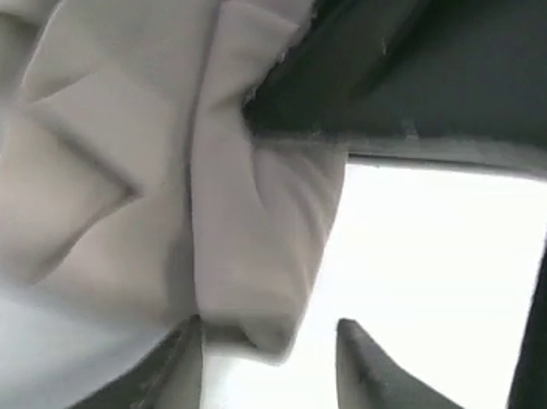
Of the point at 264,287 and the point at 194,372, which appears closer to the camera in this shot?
the point at 194,372

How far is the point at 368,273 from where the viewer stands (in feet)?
0.655

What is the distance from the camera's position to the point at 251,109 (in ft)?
0.522

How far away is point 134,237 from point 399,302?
0.102 metres

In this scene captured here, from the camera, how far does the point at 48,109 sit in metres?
0.135

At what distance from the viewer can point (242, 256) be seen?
0.517ft

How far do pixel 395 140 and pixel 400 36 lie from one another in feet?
0.069

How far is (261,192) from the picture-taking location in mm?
163

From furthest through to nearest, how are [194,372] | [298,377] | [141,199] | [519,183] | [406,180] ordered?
[519,183] > [406,180] > [298,377] > [141,199] > [194,372]

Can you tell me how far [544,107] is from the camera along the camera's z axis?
0.107 metres

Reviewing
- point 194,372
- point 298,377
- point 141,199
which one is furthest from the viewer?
point 298,377

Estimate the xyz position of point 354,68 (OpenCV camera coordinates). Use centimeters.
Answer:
(1.8, -3.0, 13.7)

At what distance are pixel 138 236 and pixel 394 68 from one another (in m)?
0.071

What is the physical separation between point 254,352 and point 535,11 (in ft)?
0.332

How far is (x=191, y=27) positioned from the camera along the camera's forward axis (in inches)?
6.43

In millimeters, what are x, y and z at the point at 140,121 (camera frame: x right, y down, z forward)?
(-33, -20, 151)

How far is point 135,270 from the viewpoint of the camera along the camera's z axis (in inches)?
5.81

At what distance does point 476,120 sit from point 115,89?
8.4 centimetres

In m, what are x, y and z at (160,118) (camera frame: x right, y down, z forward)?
(-0.029, -0.021, 0.155)

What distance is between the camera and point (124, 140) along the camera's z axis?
148 mm

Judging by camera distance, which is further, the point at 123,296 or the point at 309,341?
the point at 309,341

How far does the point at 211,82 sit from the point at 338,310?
3.16 inches

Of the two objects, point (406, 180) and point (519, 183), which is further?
point (519, 183)
